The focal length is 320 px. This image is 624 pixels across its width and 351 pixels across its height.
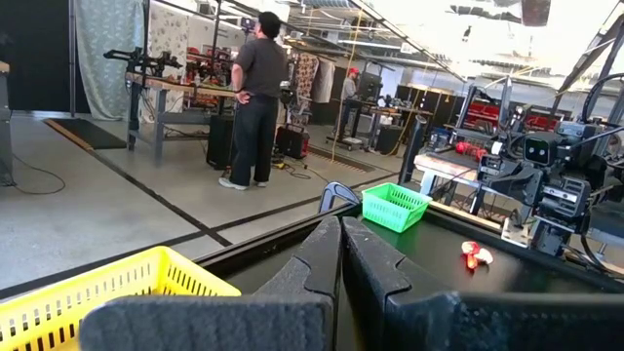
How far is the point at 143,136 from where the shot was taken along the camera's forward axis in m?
3.57

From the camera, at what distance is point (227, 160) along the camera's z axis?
3.70 m

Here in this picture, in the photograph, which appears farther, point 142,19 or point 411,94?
point 411,94

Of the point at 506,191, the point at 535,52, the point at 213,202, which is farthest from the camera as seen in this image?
the point at 535,52

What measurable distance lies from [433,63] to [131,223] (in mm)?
4405

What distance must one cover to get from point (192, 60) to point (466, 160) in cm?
349.4

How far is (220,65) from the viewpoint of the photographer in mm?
4047

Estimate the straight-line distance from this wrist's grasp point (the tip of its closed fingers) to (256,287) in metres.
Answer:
0.31

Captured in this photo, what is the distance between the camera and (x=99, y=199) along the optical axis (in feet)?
7.81

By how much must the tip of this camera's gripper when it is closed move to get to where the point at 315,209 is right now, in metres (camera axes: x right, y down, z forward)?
(0.003, 0.275, 2.911)

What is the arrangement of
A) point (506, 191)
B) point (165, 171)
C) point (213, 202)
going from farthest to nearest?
point (165, 171) > point (213, 202) > point (506, 191)

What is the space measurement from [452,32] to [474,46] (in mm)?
350

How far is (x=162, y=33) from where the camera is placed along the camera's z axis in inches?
152.41

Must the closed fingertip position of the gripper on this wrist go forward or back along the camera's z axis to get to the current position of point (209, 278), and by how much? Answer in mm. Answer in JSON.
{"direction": "forward", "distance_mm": 181}

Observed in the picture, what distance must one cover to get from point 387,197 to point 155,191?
2479mm

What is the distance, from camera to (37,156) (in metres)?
2.90

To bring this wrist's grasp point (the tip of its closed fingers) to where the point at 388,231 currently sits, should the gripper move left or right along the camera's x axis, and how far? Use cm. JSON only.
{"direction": "right", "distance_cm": 13.8}

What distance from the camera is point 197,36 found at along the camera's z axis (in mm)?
4257

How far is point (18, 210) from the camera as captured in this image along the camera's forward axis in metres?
2.01

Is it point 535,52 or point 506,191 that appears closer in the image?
point 506,191

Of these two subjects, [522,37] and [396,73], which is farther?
[396,73]

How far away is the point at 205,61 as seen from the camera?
4006 millimetres

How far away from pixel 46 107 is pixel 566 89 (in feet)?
20.56

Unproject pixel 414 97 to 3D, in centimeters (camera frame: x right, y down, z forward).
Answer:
(153.7, -123.9, 480.6)

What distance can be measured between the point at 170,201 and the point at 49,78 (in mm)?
2601

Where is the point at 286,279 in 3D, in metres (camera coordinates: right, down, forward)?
(-0.006, 0.020, 0.063)

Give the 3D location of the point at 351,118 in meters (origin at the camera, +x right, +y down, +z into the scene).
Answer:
(0.646, -1.032, 5.459)
